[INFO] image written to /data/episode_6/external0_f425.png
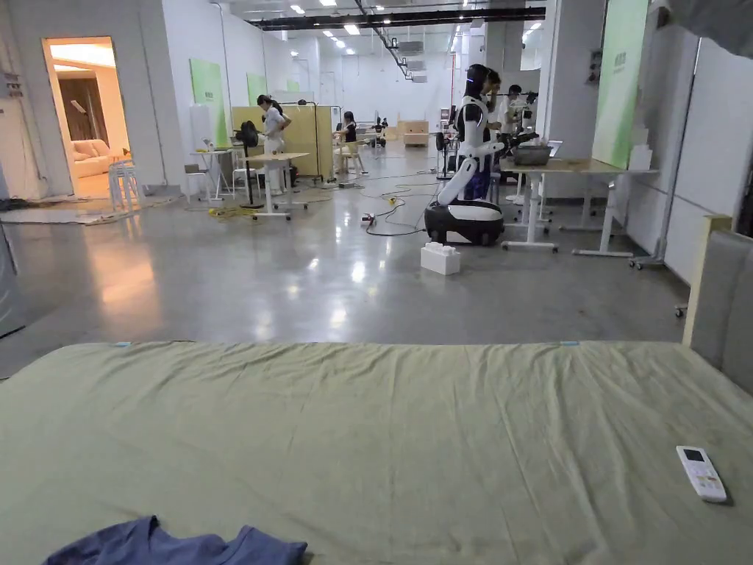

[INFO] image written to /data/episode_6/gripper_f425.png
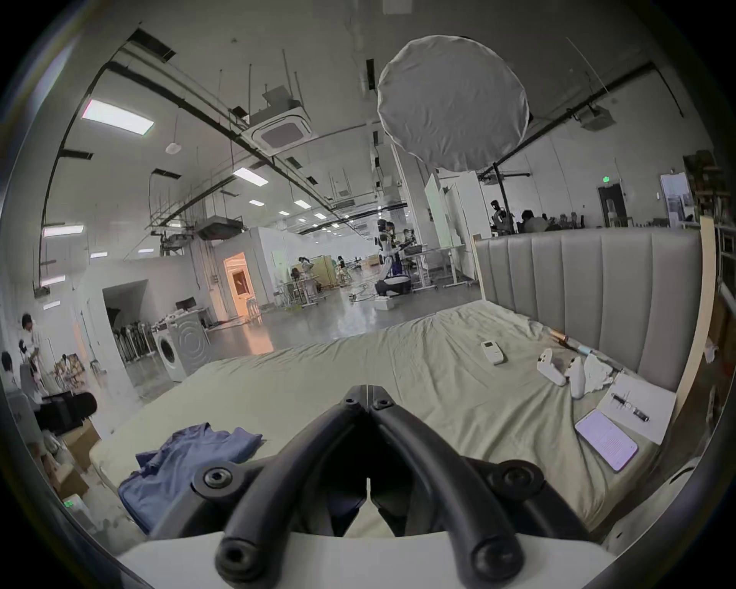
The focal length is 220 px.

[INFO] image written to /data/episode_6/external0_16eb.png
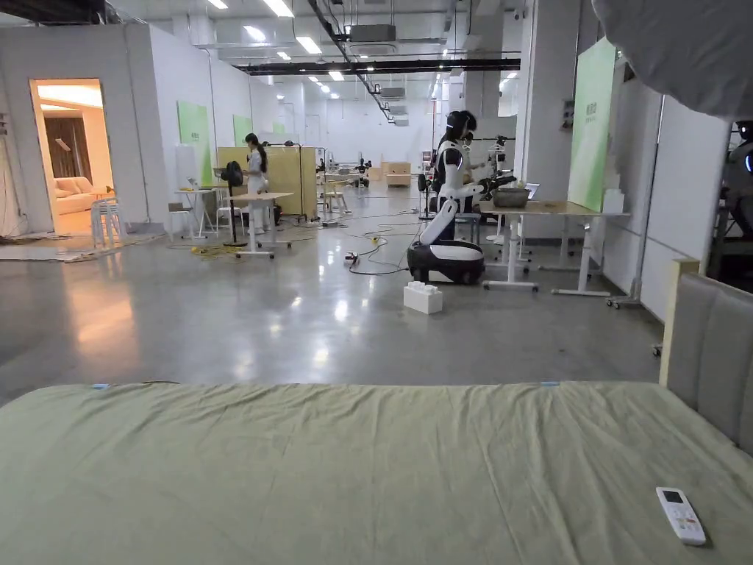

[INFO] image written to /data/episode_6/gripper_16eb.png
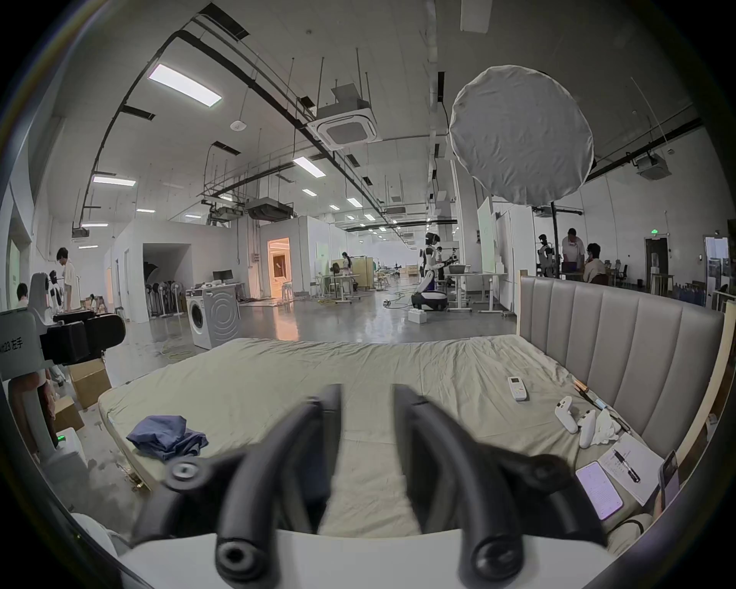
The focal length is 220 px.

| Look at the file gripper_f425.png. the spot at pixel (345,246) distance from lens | 746 cm. |
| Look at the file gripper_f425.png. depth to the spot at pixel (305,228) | 767 cm. |
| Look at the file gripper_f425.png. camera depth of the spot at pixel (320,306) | 542 cm. |
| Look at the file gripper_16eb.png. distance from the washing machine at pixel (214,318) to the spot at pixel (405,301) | 424 cm. |
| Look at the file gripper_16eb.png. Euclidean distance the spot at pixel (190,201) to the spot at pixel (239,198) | 223 cm. |
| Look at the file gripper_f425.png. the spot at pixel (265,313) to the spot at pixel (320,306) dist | 240 cm. |
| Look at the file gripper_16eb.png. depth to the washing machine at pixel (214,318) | 238 cm. |
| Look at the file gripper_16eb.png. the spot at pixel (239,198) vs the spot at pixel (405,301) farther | The spot at pixel (239,198). |
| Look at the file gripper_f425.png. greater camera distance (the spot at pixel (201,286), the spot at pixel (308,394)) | The spot at pixel (201,286). |
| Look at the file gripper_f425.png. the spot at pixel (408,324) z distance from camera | 115 cm. |
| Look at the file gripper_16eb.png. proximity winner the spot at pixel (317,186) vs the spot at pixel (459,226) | The spot at pixel (459,226). |
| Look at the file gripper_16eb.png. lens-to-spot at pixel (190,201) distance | 607 cm. |
